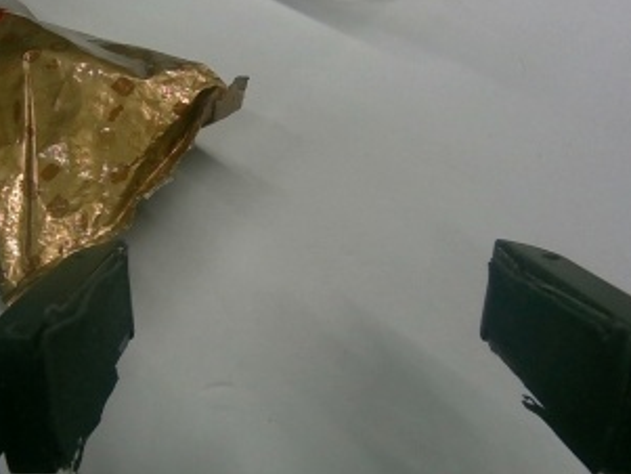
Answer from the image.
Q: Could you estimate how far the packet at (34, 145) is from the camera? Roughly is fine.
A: approx. 14 cm
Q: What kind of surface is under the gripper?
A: It is a plain, smooth, white or light grey surface.
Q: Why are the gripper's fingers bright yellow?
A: They aren't yellow; they're dark, nearly black.
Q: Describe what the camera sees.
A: A crinkled, shiny gold wrapper or packet with small reddish-brown marks sits at the upper left, partly out of the frame. Two dark gripper fingers with worn edges reach in from the lower left and right. The space between them is empty, showing only a plain pale surface with soft shadows.
